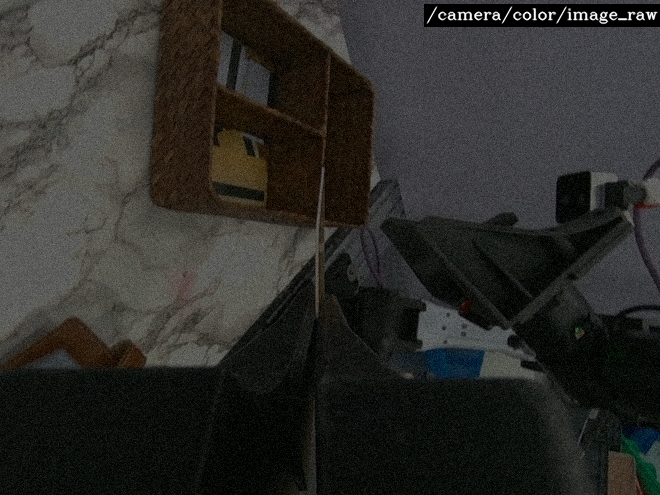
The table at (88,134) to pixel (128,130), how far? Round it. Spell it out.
Three centimetres

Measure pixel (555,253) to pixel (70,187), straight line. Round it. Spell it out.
Thirty-four centimetres

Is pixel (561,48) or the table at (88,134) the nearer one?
The table at (88,134)

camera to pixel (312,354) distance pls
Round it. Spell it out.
Nine centimetres

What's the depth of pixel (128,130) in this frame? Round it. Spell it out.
Thirty-four centimetres

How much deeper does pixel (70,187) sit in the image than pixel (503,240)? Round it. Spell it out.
Six centimetres

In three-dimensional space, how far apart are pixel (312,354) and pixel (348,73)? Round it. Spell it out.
Forty-six centimetres

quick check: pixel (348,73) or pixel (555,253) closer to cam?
Pixel (555,253)

